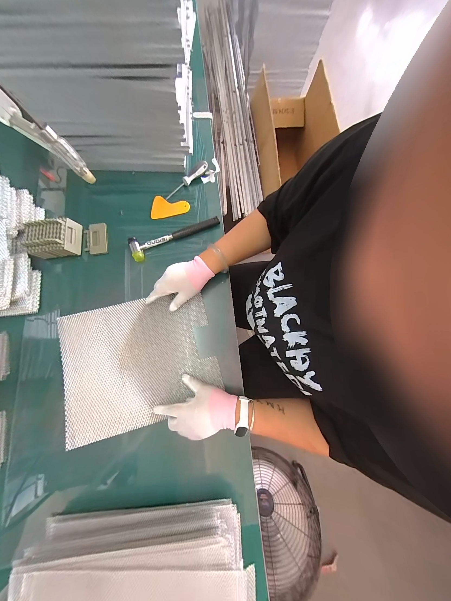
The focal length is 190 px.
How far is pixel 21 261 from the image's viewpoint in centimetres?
44.3

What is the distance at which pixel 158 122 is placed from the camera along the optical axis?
43.6 centimetres

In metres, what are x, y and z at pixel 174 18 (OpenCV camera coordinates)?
(-0.076, -0.415, 0.282)

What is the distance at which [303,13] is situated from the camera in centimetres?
85.5

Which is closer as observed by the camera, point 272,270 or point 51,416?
point 272,270

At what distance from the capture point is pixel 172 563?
1.012 ft

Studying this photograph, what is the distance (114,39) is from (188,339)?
0.535 m

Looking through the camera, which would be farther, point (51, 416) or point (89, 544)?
point (51, 416)

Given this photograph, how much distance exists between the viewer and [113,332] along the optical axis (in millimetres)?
451

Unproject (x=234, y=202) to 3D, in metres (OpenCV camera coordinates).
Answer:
(0.040, -0.419, 0.824)

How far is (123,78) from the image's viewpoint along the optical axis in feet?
1.127

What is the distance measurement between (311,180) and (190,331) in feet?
1.236

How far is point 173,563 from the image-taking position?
309 millimetres

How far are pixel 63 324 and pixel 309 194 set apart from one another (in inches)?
21.56

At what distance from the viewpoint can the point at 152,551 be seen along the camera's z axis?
1.032 feet

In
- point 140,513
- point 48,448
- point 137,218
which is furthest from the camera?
point 137,218

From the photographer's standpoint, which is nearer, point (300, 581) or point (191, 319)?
point (191, 319)

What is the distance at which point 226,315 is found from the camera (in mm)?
570

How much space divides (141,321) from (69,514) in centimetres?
39.3

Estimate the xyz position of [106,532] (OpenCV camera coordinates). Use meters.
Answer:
(-0.213, 0.417, 0.345)

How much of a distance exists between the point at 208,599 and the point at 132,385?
539 mm

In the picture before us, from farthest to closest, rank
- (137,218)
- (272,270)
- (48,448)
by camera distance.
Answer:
(137,218) > (48,448) > (272,270)

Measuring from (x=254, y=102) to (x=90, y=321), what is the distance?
1.070 meters
